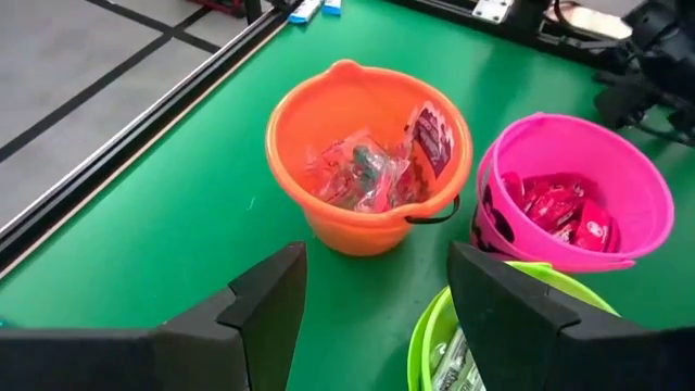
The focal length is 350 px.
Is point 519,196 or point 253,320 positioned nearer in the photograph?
point 253,320

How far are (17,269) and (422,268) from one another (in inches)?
16.25

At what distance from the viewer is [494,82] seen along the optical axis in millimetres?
537

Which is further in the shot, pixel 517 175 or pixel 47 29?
pixel 47 29

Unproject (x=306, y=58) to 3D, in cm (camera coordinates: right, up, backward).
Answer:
(-6.7, 22.0, -54.9)

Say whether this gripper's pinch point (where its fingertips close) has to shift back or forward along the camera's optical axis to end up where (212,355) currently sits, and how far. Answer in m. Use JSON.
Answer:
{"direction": "back", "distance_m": 0.062}

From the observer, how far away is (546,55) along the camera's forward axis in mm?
578

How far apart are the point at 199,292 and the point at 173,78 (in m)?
1.77

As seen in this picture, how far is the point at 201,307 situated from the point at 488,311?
0.06 m

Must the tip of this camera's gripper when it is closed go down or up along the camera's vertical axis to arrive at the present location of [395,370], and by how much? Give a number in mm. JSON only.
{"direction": "down", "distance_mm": 137}

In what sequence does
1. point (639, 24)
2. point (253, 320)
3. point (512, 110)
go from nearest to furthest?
point (253, 320) → point (639, 24) → point (512, 110)

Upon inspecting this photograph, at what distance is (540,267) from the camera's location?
0.25m

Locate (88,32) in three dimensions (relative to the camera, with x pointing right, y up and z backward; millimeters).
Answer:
(-1483, 945, -1974)

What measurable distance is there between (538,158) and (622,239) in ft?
0.35

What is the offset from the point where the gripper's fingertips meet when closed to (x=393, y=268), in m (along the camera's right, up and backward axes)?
(0.036, -0.054, -0.259)

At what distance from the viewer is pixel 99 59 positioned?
1852mm

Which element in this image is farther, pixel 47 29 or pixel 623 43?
pixel 47 29

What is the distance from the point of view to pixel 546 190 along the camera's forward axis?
0.35 metres

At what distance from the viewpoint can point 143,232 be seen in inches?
14.94

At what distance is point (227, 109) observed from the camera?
48.4cm

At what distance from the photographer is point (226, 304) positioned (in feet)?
0.22

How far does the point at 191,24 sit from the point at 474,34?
1984 millimetres

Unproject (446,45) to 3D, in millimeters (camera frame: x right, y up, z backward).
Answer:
(162, 256, -583)

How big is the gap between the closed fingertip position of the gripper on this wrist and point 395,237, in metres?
0.21

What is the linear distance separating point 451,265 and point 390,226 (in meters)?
0.14

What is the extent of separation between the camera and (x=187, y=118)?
0.47 m

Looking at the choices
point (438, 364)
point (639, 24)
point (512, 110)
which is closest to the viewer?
point (438, 364)
